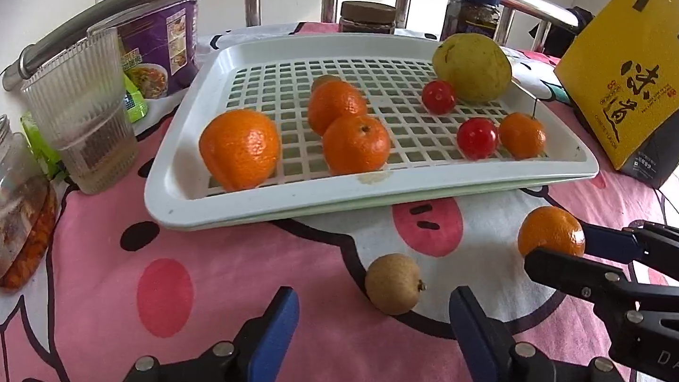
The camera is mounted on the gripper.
I'm wondering whether the small brown fruit at pixel 394,284 is less wide than 11 millimeters. Yes or no?
Answer: No.
If you measured straight from the small brown fruit at pixel 394,284 to the jar at pixel 473,11 with a ruler, what would you get? A rough figure will do. Answer in a sentence.
Answer: The Euclidean distance from the small brown fruit at pixel 394,284 to the jar at pixel 473,11 measures 355 millimeters.
checking depth order, the jar at pixel 473,11 or the small brown fruit at pixel 394,284 nearer the camera? Answer in a sentence.
Answer: Between the small brown fruit at pixel 394,284 and the jar at pixel 473,11, the nearer to the camera turns out to be the small brown fruit.
